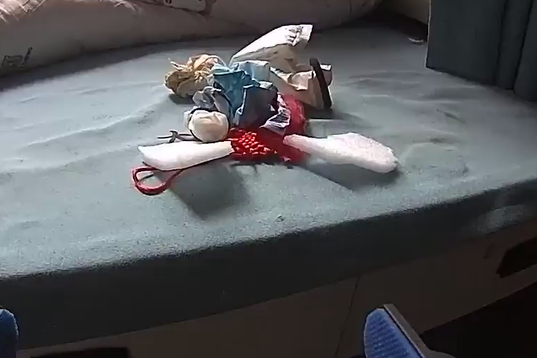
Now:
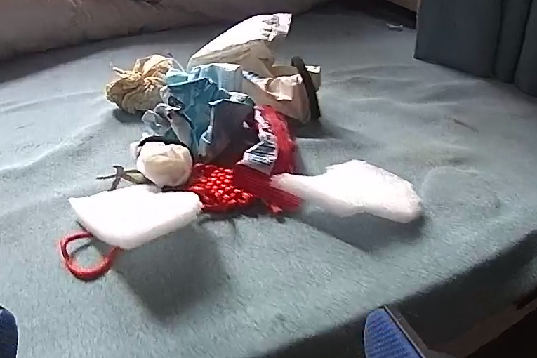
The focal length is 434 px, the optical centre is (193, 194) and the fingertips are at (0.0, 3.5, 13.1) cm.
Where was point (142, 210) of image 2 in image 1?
[191, 152]
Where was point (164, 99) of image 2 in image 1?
[210, 83]
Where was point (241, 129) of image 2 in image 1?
[267, 109]
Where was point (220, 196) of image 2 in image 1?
[247, 148]
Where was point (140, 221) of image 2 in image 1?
[189, 158]
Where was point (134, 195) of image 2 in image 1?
[186, 145]
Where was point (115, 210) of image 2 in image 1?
[172, 152]
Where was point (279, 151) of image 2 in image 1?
[292, 121]
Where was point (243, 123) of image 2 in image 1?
[269, 105]
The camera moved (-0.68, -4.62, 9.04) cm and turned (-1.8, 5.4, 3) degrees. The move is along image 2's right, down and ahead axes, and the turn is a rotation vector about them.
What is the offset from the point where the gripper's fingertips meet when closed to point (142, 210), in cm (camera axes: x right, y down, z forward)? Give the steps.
Match in image 1: (191, 152)
Lens distortion: small
Without the rotation = (191, 152) rotated by (1.8, -5.4, -3) degrees = (147, 139)
Parallax in y = 139 - 210 = -71 px
Pixels from centre = 139 - 194 = -55 px
Depth = (focal length * move down - pixels from centre * move ahead) / parallax = (434 * (-4.62) - (-55) * 9.04) / (-71) = (-2005.08 - (-497.2)) / (-71) = -1507.88 / (-71) = 21.2 cm
Right of the camera = (x - centre x) * depth / focal length = (142 - 193) * 21.2 / 434 = -2.5 cm
Down from the camera = (y - centre y) * depth / focal length = (210 - 194) * 21.2 / 434 = 0.8 cm
Offset = (right, down, depth) - fingertips = (-2.5, 0.8, 21.2) - (0.0, 3.5, 13.1) = (-2.5, -2.7, 8.1) cm
Would closing now pinch that exact spot? no
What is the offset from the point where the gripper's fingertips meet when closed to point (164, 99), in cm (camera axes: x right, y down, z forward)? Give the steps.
Match in image 1: (210, 83)
Lens distortion: small
Without the rotation = (210, 83) rotated by (1.8, -5.4, -3) degrees = (163, 69)
Parallax in y = 69 - 99 = -30 px
Pixels from centre = 69 - 194 = -125 px
Depth = (focal length * move down - pixels from centre * move ahead) / parallax = (434 * (-4.62) - (-125) * 9.04) / (-30) = (-2005.08 - (-1130)) / (-30) = -875.08 / (-30) = 29.2 cm
Right of the camera = (x - centre x) * depth / focal length = (164 - 193) * 29.2 / 434 = -2.0 cm
Down from the camera = (y - centre y) * depth / focal length = (99 - 194) * 29.2 / 434 = -6.4 cm
Offset = (right, down, depth) - fingertips = (-2.0, -6.4, 29.2) - (0.0, 3.5, 13.1) = (-2.0, -9.9, 16.1) cm
Would closing now pinch that exact spot? no
